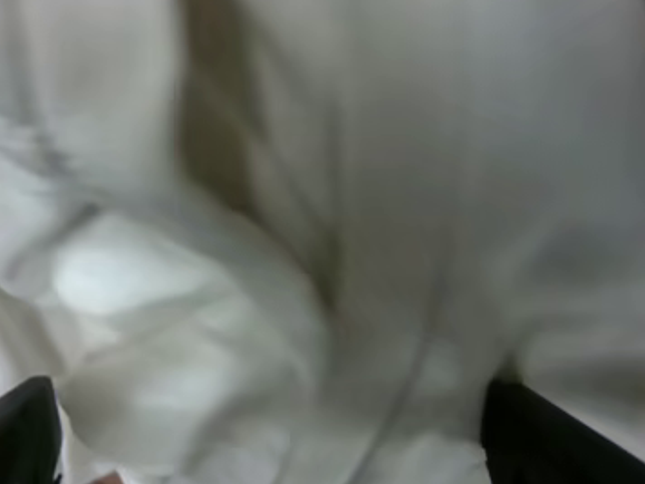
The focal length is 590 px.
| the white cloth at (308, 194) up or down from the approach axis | up |
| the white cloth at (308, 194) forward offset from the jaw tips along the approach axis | 2.2 centimetres |
